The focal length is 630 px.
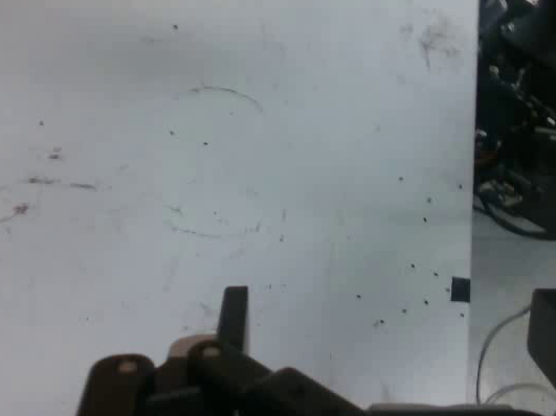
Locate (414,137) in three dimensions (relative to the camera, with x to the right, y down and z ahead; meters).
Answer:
(0.097, -0.050, 0.449)

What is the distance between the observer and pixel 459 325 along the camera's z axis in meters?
0.456

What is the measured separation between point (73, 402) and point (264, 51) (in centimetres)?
27.9

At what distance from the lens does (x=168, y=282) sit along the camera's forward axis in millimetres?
446

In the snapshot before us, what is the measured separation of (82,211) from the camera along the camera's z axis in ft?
1.448

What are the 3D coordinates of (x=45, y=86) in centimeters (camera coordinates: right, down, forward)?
(-16.0, -8.4, 43.7)

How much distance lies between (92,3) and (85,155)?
0.344ft

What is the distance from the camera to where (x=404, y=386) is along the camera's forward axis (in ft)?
1.494

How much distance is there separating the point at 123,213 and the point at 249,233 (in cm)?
8.9

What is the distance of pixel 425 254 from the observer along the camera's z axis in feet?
1.486

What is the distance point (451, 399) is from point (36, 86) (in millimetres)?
365

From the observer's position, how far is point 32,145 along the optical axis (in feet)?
1.436

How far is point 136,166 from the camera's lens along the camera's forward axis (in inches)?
17.38

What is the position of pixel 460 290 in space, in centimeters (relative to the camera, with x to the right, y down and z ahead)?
(13.0, 5.9, 45.5)

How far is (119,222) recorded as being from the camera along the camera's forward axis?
17.42 inches

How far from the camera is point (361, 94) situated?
0.446m

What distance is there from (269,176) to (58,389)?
20.8cm

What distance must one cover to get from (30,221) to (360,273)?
23.2cm
